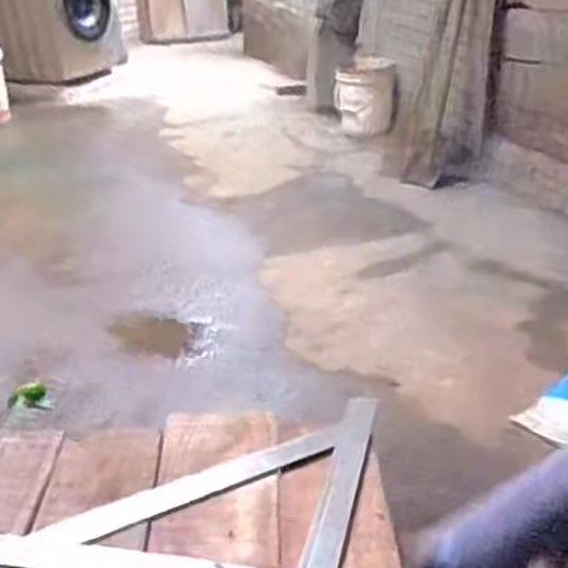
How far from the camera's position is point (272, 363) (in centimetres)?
226.0

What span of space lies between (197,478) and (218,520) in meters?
0.085

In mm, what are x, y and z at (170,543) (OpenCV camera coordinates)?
(-122, 278, 836)

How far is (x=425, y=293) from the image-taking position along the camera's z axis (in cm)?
247.6

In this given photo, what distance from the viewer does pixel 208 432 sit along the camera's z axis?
1.023 meters

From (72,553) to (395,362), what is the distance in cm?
149.0

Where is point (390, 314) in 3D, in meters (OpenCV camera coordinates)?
(0.323, 0.096, 2.405)

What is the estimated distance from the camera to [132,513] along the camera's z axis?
0.880m

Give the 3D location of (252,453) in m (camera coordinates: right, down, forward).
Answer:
(-0.039, 0.212, 0.981)

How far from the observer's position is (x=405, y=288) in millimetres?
2533

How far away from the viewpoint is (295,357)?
2.264m

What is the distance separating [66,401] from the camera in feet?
6.884

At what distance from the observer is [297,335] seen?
2354 millimetres

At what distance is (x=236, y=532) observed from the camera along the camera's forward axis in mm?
850
